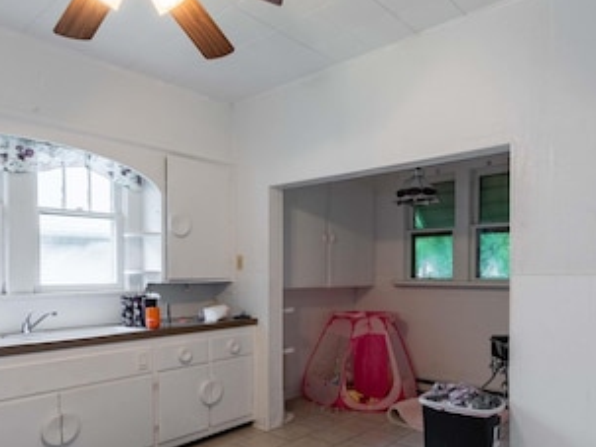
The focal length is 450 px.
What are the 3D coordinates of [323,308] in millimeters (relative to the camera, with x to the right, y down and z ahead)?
(322, 965, 4843)

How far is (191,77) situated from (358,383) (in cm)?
316

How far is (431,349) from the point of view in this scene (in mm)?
4588

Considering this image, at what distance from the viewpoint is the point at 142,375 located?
121 inches

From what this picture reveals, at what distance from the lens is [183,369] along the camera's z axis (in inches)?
129

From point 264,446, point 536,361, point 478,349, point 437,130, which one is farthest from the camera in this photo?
point 478,349

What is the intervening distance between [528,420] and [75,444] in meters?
2.63

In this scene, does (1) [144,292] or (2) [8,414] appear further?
(1) [144,292]

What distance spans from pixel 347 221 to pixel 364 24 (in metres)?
2.42

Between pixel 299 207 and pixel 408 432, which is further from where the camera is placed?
pixel 299 207

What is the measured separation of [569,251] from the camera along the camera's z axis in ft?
6.88

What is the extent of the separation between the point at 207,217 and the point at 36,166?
120 cm

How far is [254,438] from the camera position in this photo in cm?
341

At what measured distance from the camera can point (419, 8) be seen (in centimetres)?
255

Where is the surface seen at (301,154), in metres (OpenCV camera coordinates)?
(0.07, -0.50, 3.51)

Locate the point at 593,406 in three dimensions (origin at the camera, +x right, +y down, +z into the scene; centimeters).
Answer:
(145, 90, 193)

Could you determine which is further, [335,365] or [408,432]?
[335,365]

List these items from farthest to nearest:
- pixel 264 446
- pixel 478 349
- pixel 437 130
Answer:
pixel 478 349, pixel 264 446, pixel 437 130

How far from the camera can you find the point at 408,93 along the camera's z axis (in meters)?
2.83

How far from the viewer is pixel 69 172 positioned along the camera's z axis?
145 inches

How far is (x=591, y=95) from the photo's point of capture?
209 cm

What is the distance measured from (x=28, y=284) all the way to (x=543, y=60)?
3.54 meters

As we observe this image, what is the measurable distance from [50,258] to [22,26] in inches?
59.6
